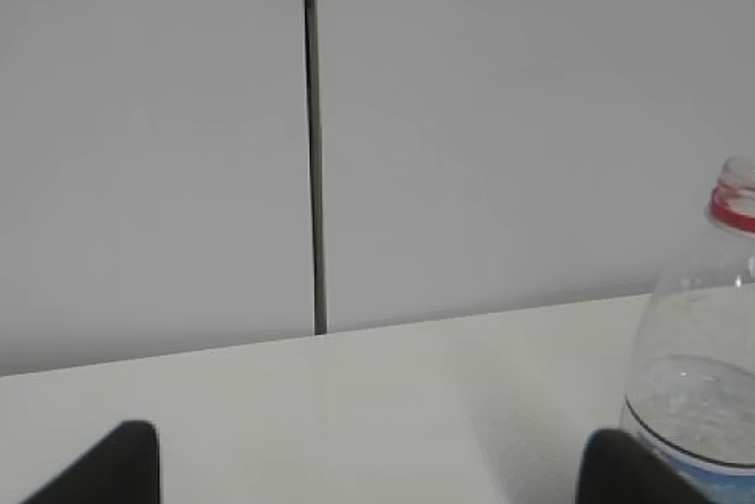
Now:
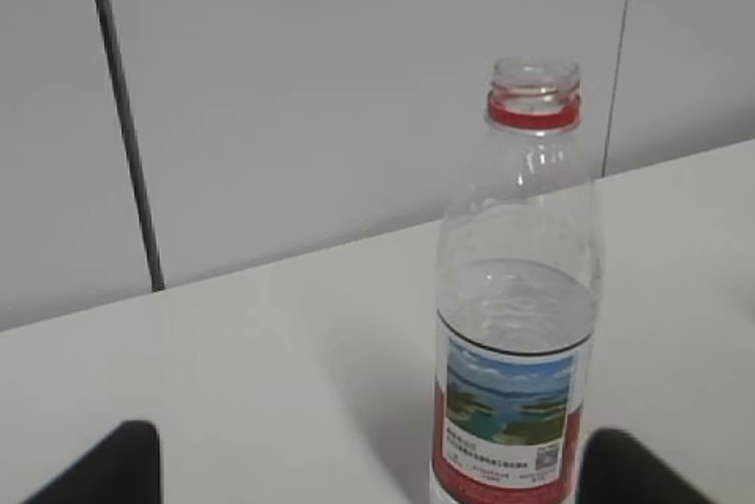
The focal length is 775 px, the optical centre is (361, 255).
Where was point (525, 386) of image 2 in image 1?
[715, 496]
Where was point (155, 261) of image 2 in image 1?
[321, 307]
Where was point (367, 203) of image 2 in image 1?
[532, 275]
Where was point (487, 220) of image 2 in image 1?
[694, 318]
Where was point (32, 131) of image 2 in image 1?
[235, 173]
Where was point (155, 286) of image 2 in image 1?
[318, 330]
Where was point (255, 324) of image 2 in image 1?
[411, 381]
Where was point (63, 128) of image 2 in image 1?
[263, 173]
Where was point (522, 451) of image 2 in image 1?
out of view
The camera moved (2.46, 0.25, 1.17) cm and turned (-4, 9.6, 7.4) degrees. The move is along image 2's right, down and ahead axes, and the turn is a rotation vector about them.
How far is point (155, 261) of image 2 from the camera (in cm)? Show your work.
In image 1: (321, 307)
Lens distortion: small
With the camera's turn undone = (321, 307) rotated by (4, -9.6, -7.4) degrees = (193, 267)
Parallax in x = 193 − 155 = 38 px
Pixels from centre = 193 − 361 = -168 px
Depth = (focal length × move right − pixels from centre × move ahead) ÷ parallax = (775 × 2.46 − (-168) × 1.17) ÷ 38 = (1906.5 − (-196.56)) ÷ 38 = 2103.06 ÷ 38 = 55.3 cm
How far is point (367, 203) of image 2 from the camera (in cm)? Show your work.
In image 1: (532, 275)
Lens distortion: small
With the camera's turn undone = (532, 275) rotated by (4, -9.6, -7.4) degrees = (398, 208)
Parallax in x = 398 − 367 = 31 px
Pixels from centre = 398 − 361 = 37 px
Depth = (focal length × move right − pixels from centre × move ahead) ÷ parallax = (775 × 2.46 − 37 × 1.17) ÷ 31 = (1906.5 − 43.29) ÷ 31 = 1863.21 ÷ 31 = 60.1 cm
